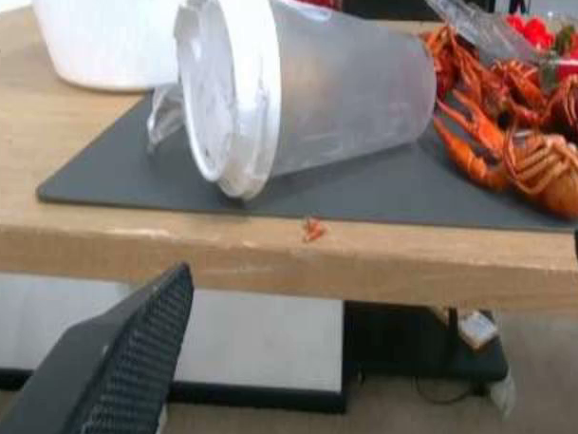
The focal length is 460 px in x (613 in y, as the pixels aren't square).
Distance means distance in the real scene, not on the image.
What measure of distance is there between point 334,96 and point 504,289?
0.116 meters

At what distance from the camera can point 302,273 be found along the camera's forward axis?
0.777 feet

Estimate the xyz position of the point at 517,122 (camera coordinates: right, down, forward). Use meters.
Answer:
(0.180, -0.056, 0.345)

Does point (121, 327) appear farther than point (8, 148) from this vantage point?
No

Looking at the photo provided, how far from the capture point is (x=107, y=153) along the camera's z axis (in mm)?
320

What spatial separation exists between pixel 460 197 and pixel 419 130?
0.058 meters

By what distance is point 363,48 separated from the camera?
0.266m

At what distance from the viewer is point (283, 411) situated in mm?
1214

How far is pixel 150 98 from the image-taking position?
40.0 centimetres

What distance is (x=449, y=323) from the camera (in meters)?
1.285

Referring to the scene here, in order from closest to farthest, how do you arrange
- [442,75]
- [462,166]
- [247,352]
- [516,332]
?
[462,166], [442,75], [247,352], [516,332]

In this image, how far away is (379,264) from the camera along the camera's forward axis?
0.746 ft

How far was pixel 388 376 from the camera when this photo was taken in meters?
1.266

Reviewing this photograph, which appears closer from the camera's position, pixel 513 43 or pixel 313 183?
pixel 313 183

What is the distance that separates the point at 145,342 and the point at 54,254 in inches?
7.58

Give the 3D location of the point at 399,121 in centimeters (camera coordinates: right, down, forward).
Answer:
(7.0, -4.5, 28.6)

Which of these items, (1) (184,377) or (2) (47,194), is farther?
(1) (184,377)

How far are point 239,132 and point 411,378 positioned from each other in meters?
1.159

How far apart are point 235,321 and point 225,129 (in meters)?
0.973

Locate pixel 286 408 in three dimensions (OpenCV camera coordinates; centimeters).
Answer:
(-0.4, 38.0, 121.8)

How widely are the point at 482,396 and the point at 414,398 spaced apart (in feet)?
0.619

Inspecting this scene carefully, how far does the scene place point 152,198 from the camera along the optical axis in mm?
273

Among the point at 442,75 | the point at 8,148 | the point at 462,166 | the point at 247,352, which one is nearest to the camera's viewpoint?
the point at 462,166
